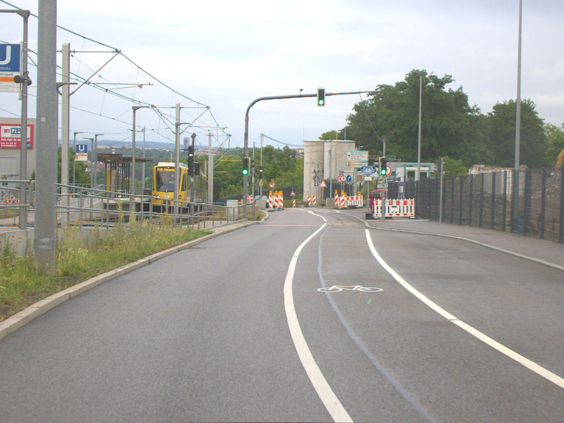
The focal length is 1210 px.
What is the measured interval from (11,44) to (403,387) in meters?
15.4

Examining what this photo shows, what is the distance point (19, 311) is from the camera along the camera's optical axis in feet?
46.1

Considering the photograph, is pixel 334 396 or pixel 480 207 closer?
pixel 334 396

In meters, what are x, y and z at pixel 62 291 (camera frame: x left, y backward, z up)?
(3.03, -16.66, -1.10)

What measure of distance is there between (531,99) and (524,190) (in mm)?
3158

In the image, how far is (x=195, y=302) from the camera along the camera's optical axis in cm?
1625

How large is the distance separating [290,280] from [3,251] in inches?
188

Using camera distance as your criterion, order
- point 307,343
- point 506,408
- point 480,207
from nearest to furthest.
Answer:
point 506,408
point 307,343
point 480,207

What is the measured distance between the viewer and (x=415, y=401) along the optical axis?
8706 mm

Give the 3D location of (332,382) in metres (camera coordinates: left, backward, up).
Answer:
(-0.40, -9.52, -1.34)

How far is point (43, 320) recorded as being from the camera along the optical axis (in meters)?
14.1

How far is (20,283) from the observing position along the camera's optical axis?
16.5 meters

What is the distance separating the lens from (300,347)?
11.7 m

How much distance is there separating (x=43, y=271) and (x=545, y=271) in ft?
30.1

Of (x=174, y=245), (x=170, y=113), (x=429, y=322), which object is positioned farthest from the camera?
(x=170, y=113)

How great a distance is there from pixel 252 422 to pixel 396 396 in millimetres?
1446

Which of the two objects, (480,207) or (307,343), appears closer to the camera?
(307,343)

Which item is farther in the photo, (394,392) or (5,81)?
(5,81)

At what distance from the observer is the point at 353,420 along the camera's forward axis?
7935 millimetres

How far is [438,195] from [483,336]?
49460 millimetres

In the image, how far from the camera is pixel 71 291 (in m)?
16.9

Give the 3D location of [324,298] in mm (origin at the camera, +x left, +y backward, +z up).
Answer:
(-597, -16921, -1203)

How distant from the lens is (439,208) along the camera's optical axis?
61.9 m
